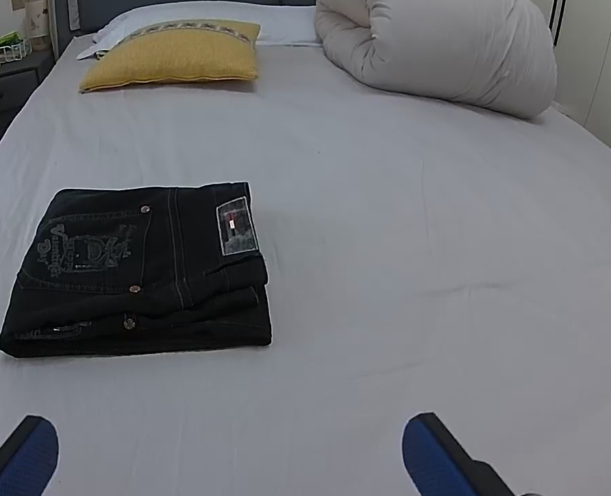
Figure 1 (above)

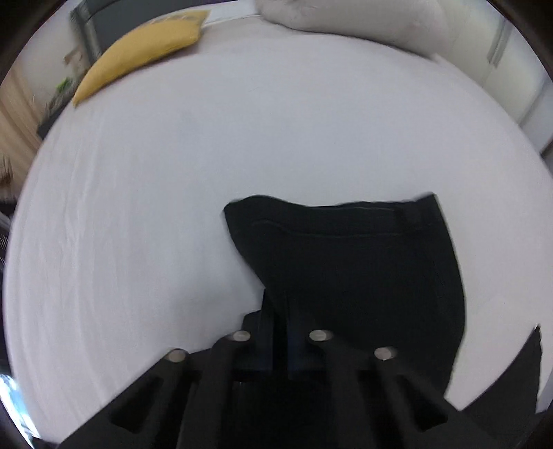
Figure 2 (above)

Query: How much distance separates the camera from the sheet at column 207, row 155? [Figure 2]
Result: 224mm
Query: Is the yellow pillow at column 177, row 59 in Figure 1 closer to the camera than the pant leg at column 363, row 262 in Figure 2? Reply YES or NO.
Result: NO
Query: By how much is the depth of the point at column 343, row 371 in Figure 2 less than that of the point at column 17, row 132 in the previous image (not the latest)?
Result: 698mm
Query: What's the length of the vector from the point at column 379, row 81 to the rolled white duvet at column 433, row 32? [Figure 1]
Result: 211mm
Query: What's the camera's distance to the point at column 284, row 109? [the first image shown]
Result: 903mm
